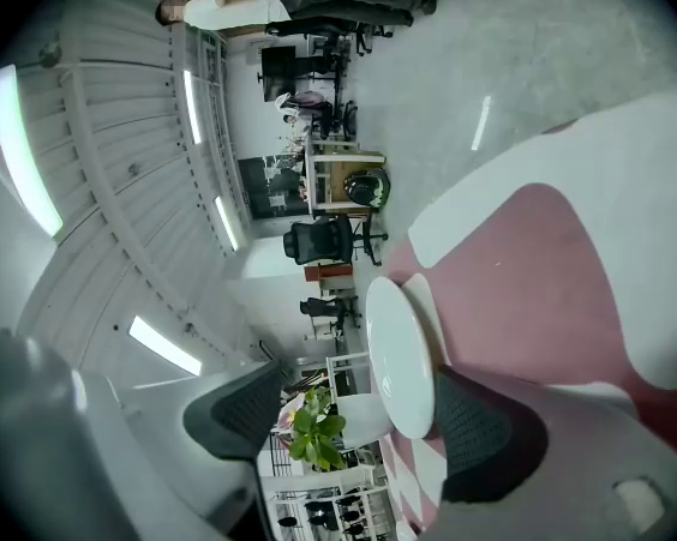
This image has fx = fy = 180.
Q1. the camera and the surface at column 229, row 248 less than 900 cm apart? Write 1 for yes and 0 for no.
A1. 1

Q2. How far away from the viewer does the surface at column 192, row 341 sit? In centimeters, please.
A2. 243.1 cm

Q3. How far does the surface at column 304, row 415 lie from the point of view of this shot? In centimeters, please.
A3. 17.3 cm

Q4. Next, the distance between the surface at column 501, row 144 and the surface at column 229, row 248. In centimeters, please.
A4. 476.1 cm

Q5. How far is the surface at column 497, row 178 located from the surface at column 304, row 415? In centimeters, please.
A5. 25.5 cm

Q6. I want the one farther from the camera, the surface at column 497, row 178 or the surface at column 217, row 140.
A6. the surface at column 217, row 140

